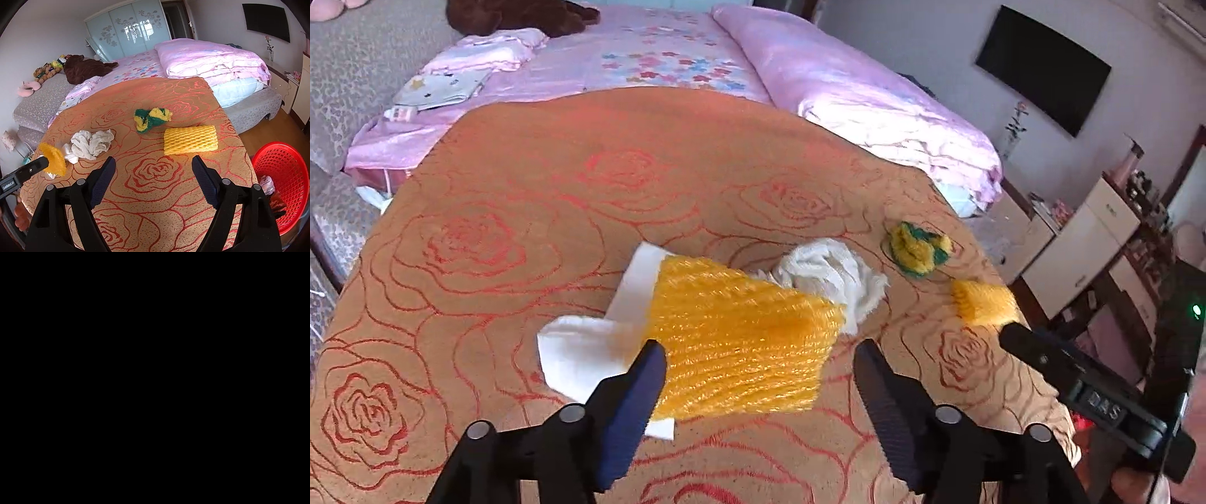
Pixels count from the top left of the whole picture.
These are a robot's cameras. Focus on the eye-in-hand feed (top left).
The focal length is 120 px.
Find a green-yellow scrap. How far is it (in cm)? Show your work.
Location: (151, 118)
Endpoints: (135, 121), (170, 118)
Apparent span = √((170 − 135)² + (121 − 118)²) = 35 px
True span ≈ 6.2 cm
Depth = focal length × true span ÷ apparent span = 120 × 6.2 ÷ 35 = 21.3 cm
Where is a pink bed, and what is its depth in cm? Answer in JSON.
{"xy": [174, 64], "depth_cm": 59.1}
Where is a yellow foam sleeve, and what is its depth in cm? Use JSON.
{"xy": [190, 139], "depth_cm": 16.1}
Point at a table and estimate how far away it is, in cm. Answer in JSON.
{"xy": [155, 194], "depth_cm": 13.6}
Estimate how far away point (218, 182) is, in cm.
7.0
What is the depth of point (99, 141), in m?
0.189
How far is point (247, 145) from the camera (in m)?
0.701
